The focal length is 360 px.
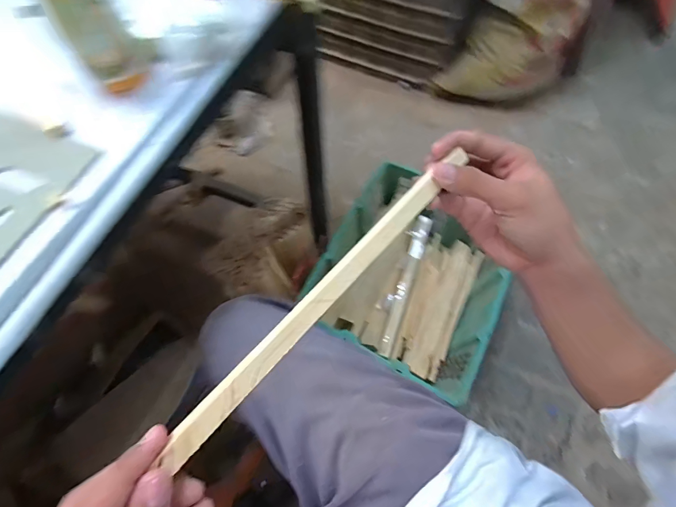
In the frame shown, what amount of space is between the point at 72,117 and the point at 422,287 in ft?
2.684

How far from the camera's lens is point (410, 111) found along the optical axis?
4.778 feet

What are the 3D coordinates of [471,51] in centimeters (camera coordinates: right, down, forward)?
(47.4, -71.7, 128.4)

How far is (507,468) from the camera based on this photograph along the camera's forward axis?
0.375 meters

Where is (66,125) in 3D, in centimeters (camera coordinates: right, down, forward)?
(-22.7, -10.7, 30.2)

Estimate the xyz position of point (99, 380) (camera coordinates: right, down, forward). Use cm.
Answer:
(-42.8, 22.7, 64.8)

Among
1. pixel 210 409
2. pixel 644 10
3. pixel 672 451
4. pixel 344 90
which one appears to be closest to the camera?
pixel 210 409

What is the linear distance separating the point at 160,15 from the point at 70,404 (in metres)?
0.631

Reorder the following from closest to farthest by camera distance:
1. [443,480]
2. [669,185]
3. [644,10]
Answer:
[443,480] → [669,185] → [644,10]

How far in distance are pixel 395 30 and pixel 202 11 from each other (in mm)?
1222

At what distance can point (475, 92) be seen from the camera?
1268mm

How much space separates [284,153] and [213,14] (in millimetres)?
1067

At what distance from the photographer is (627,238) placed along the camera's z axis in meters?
1.140

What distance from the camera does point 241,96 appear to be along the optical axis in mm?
1273

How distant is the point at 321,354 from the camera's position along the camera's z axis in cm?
38.7

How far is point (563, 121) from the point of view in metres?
1.389

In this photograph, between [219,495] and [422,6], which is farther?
[422,6]

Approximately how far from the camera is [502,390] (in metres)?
0.948

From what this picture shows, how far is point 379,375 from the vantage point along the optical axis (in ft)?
1.330

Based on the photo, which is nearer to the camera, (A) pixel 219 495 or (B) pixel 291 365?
(B) pixel 291 365

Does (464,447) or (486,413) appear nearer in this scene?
(464,447)

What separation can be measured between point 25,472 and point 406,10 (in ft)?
5.154

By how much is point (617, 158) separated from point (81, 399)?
154.9 cm
